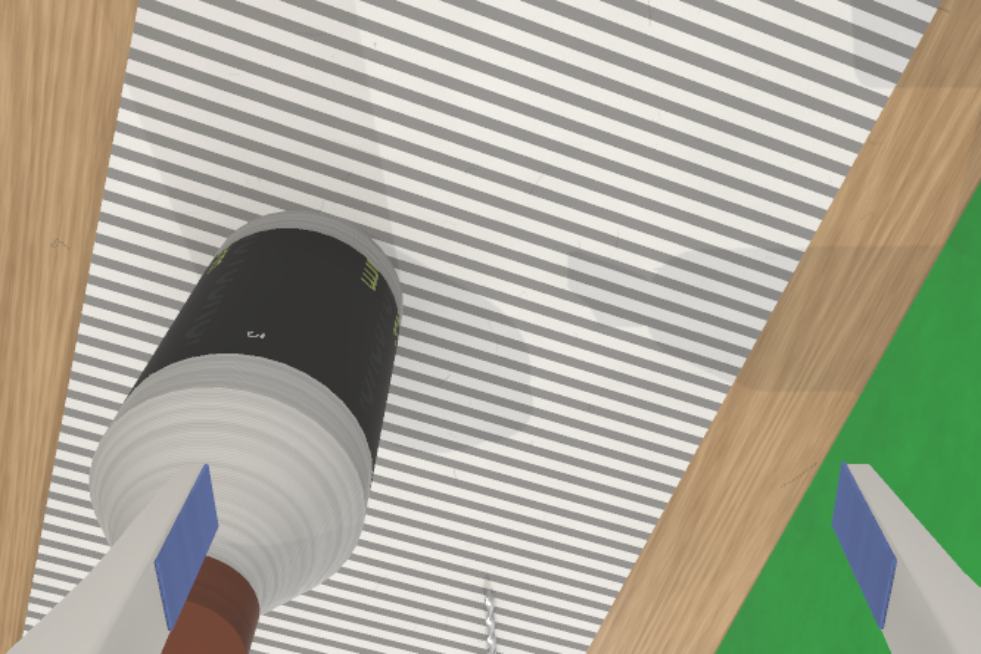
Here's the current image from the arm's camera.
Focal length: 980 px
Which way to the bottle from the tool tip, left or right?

Left.

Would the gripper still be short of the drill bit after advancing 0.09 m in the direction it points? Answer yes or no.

Yes.

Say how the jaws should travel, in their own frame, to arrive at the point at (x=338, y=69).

Left: 0.057 m, up: 0.032 m, forward: 0.173 m.

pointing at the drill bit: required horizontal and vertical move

Left: 0.013 m, down: 0.197 m.

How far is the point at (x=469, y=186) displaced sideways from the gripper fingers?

Left: 0.017 m.

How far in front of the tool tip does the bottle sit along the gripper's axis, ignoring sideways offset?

~0.063 m.

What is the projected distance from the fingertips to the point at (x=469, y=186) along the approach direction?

~0.176 m.

